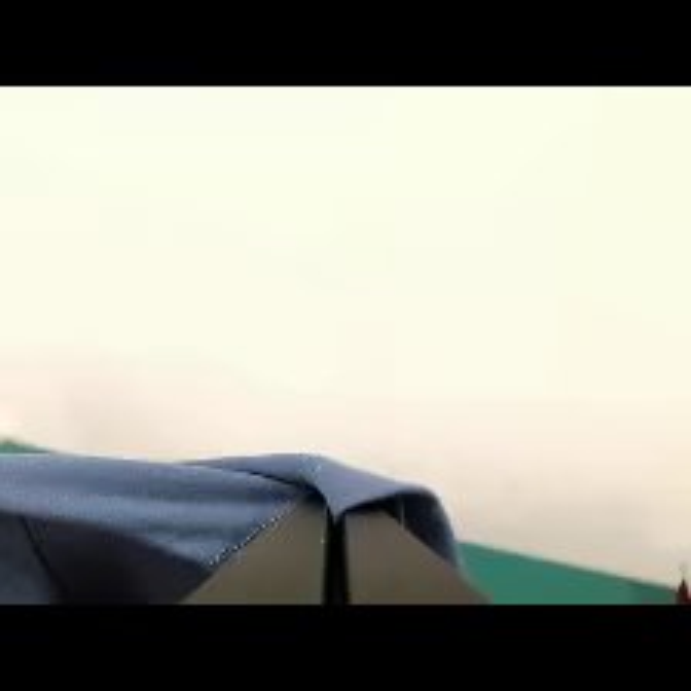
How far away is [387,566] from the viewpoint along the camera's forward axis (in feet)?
0.388

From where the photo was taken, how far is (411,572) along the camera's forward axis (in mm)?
114

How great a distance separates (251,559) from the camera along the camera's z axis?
0.398 feet

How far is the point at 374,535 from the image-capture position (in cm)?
13.4

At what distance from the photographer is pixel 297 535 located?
135mm
